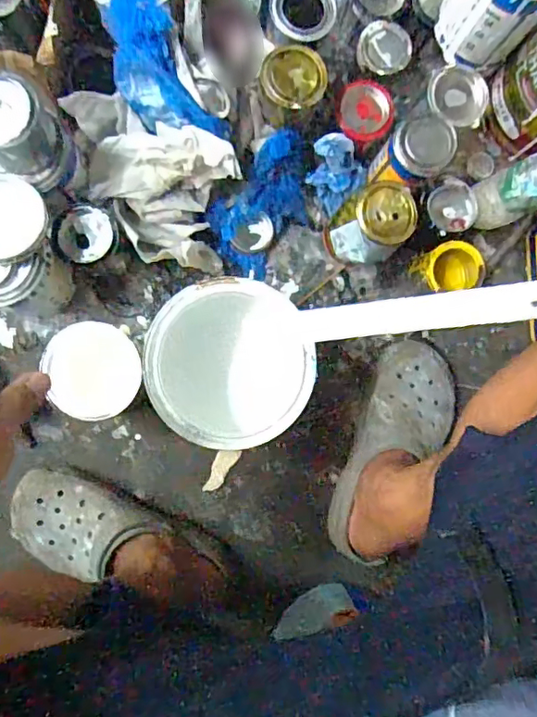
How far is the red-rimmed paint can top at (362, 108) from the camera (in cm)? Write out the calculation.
Endpoints: (364, 79), (364, 145)
True span ≈ 8.2 cm
Span in pixels = 145 - 79 = 66 px
Focal length ≈ 550 px
Distance = focal length × true span / span in pixels = 550 × 8.2 / 66 = 68.3 cm
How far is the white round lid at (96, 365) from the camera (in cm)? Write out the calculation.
Endpoints: (39, 368), (142, 367)
True span ≈ 11.2 cm
Span in pixels = √((142 - 39)² + (368 - 367)²) = 103 px
Distance = focal length × true span / span in pixels = 550 × 11.2 / 103 = 59.8 cm
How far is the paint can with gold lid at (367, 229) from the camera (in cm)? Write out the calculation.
Endpoints: (409, 188), (341, 263)
True span ≈ 12.5 cm
Span in pixels = √((409 - 341)² + (263 - 188)²) = 101 px
Distance = focal length × true span / span in pixels = 550 × 12.5 / 101 = 68.1 cm
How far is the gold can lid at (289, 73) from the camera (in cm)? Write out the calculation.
Endpoints: (259, 77), (328, 77)
True span ≈ 7.7 cm
Span in pixels = 328 - 259 = 69 px
Distance = focal length × true span / span in pixels = 550 × 7.7 / 69 = 61.4 cm
